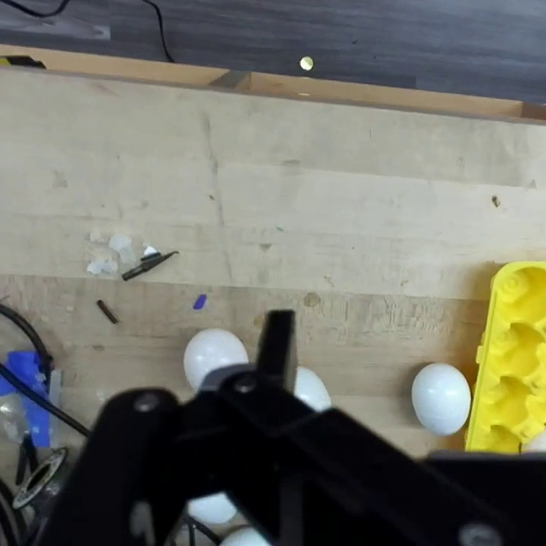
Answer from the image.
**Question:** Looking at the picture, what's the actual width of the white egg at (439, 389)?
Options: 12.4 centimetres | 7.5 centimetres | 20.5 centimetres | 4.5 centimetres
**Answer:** 4.5 centimetres

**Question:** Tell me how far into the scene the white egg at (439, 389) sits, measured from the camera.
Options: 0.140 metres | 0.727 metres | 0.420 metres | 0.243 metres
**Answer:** 0.420 metres

